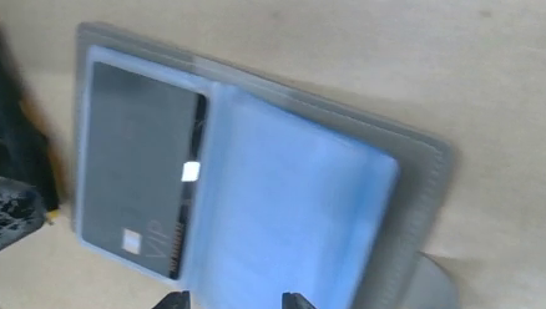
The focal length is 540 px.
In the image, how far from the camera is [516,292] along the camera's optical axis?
179 millimetres

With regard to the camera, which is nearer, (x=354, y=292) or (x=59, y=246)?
(x=354, y=292)

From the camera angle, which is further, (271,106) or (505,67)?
(271,106)

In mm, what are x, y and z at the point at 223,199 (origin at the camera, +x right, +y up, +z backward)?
(-20, -18, -211)

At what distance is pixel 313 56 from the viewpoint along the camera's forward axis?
0.19m

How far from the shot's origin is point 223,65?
0.21 m

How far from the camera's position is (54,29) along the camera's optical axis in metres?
0.24

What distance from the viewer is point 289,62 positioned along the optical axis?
0.646 ft

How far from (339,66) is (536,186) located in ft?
0.24

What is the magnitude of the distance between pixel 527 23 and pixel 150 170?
144mm

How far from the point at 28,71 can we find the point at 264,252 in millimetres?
147

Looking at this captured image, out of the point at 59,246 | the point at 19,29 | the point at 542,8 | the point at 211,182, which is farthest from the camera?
the point at 59,246

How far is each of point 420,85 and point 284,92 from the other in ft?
0.15

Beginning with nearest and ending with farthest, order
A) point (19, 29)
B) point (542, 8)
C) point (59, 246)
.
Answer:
point (542, 8), point (19, 29), point (59, 246)

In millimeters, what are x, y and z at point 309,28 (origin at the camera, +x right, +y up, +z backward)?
(12, 42, -191)

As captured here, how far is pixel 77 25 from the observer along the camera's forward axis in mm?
238

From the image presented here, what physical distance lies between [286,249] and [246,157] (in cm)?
3.8

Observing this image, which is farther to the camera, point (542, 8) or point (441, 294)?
point (441, 294)

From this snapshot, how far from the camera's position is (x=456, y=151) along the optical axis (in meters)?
0.18

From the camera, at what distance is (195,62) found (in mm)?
214

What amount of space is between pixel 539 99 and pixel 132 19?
0.15m

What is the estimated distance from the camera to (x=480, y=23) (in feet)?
0.55

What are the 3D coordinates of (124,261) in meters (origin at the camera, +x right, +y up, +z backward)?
(-0.069, -0.049, -0.244)
